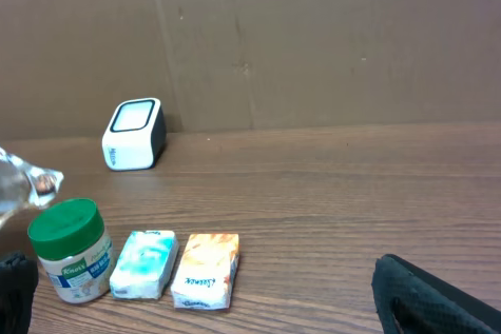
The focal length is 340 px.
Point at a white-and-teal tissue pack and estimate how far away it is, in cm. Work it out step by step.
Position in the image: (140, 277)
Opposite edges: (131, 298), (159, 231)
Apparent size = √((159 - 131)² + (298 - 231)²) = 73 px
Real size ≈ 7.3 cm
Depth = focal length × real size / apparent size = 340 × 7.3 / 73 = 34.0 cm
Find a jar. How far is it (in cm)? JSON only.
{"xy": [70, 237], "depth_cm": 30.6}
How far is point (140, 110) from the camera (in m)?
0.618
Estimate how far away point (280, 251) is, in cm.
35.7
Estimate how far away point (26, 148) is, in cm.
80.4
